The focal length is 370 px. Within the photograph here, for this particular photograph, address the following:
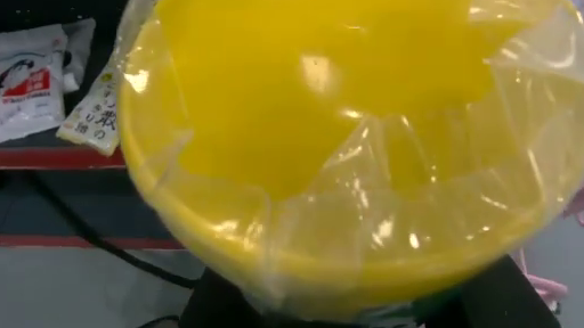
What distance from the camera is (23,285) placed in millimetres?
1094

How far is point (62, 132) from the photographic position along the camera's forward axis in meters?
0.666

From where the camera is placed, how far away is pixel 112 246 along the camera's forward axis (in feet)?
3.443

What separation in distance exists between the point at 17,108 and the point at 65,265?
568mm

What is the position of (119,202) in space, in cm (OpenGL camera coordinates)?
(-48.1, -10.8, -107.8)

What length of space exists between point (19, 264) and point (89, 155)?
684 mm

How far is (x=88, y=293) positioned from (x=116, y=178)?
320 millimetres

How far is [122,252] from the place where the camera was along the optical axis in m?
1.059

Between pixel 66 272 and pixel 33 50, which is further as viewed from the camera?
pixel 66 272

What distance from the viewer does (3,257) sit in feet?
3.716

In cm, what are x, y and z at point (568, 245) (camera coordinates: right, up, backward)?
(76.3, -22.6, -97.9)

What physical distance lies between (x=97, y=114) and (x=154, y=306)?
0.576m

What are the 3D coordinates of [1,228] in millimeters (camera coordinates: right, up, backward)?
(-819, -182, -1109)

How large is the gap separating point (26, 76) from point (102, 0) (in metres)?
0.200

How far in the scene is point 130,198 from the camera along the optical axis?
1.080m

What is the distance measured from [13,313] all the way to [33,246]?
18.0 cm

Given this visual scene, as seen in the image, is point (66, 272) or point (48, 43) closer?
point (48, 43)

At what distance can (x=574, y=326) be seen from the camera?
902 millimetres

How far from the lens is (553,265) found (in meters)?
0.965

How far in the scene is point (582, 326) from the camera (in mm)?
899
